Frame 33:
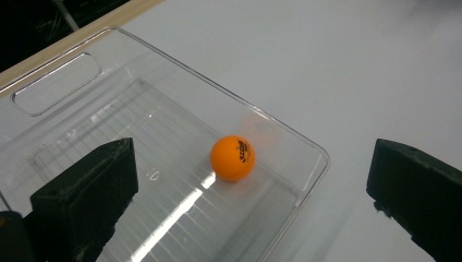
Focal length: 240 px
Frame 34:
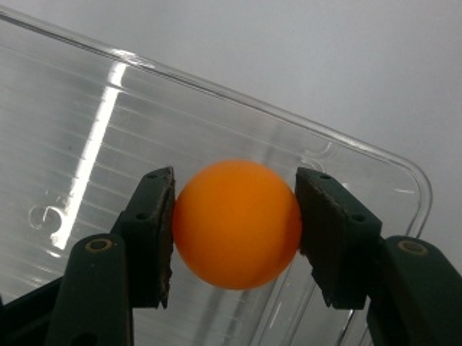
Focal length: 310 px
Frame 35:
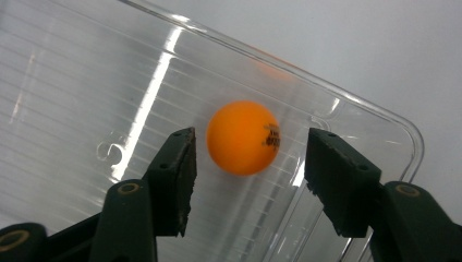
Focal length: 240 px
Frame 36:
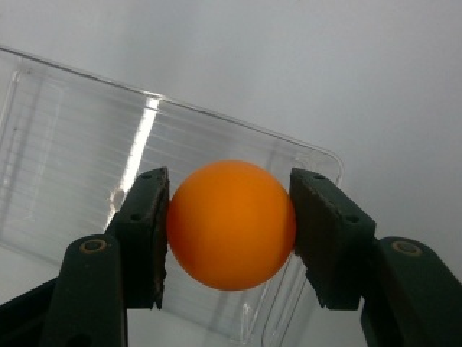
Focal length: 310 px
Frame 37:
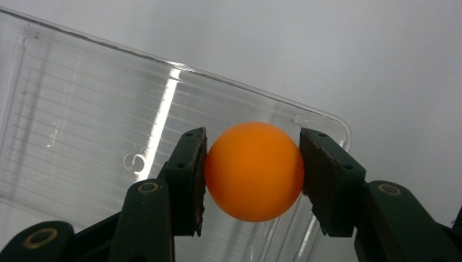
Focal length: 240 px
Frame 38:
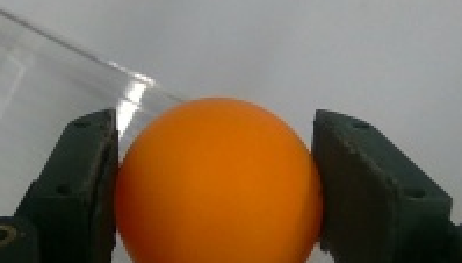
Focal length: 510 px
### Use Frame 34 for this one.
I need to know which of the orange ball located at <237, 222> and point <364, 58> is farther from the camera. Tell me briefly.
Looks like point <364, 58>.

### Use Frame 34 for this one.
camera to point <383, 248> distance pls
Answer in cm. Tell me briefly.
Depth: 7.0 centimetres.

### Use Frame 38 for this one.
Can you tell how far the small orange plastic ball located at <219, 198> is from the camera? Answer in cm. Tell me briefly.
7.7 centimetres from the camera.

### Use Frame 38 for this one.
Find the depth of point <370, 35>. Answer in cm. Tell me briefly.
Roughly 28.7 centimetres from the viewpoint.

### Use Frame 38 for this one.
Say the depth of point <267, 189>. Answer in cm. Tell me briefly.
7.8 centimetres from the camera.

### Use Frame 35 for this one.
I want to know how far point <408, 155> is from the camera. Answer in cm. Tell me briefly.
It's about 15.7 centimetres away.

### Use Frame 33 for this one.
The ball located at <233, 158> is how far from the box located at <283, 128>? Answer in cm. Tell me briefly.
8.9 centimetres or so.

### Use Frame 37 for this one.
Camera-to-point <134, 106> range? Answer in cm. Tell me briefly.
I'd say 20.3 centimetres.

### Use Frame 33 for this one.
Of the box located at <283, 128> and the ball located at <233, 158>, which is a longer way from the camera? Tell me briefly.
The box is deeper.

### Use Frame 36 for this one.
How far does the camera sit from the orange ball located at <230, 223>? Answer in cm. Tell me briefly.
The depth is 7.7 centimetres.

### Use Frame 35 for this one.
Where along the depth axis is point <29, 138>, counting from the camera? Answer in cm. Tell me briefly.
I'd say 16.6 centimetres.

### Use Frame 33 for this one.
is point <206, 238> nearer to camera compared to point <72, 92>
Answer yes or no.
Yes

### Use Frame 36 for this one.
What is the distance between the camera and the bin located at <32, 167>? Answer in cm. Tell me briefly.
Roughly 25.4 centimetres.

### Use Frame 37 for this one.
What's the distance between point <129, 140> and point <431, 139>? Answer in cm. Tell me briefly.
The distance is about 24.2 centimetres.

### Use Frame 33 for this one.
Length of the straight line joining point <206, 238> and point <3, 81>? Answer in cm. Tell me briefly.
Best guess: 39.6 centimetres.

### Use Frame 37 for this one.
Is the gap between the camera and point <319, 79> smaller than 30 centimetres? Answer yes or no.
Yes

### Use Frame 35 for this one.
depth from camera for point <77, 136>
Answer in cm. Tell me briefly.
Close to 16.4 centimetres.

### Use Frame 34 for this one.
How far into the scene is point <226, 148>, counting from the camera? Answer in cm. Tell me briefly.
16.2 centimetres, roughly.

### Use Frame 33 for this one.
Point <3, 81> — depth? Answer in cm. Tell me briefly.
The camera is 35.6 centimetres from point <3, 81>.

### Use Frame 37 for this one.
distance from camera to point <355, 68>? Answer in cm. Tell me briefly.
Close to 18.5 centimetres.

